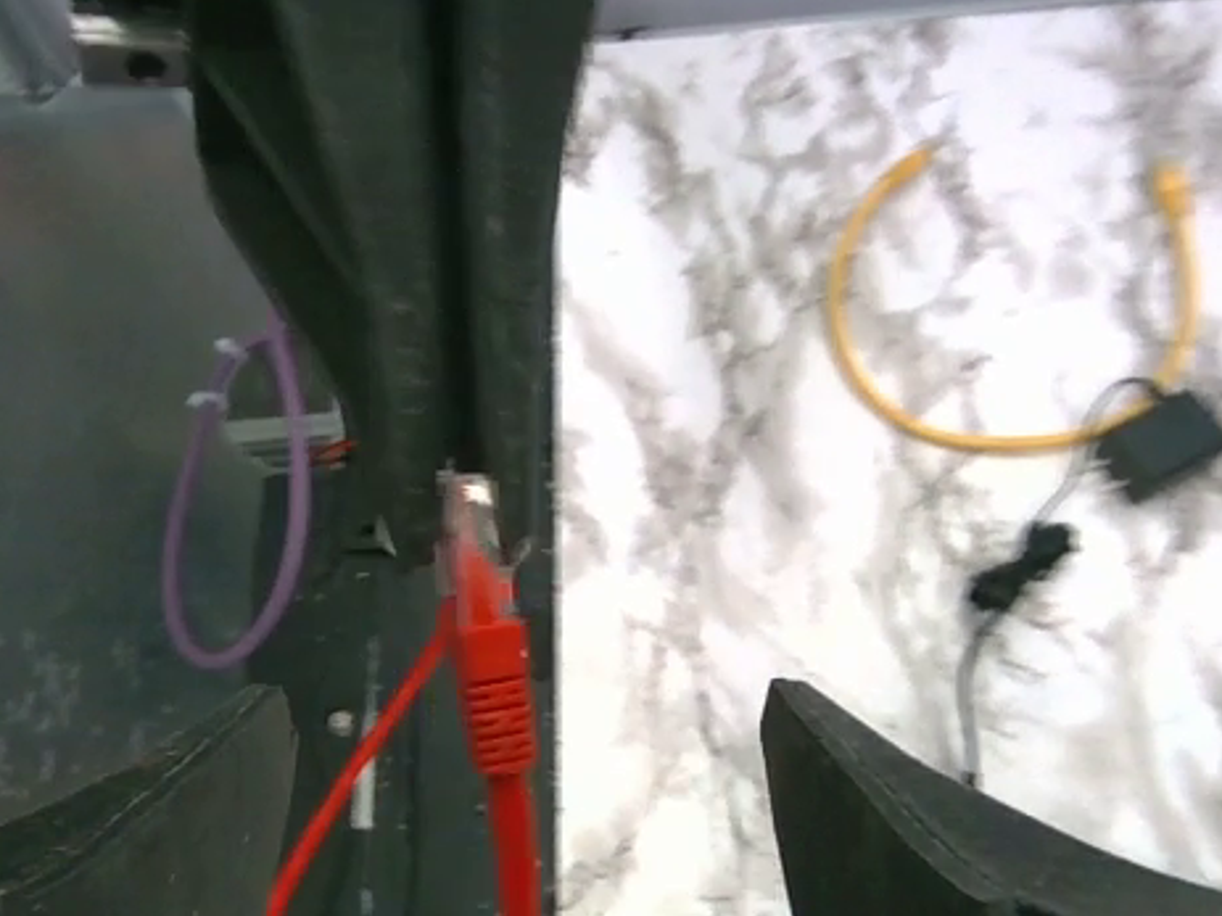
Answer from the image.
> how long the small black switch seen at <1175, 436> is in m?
0.05
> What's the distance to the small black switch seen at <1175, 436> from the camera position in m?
0.47
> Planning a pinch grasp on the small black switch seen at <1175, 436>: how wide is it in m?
0.04
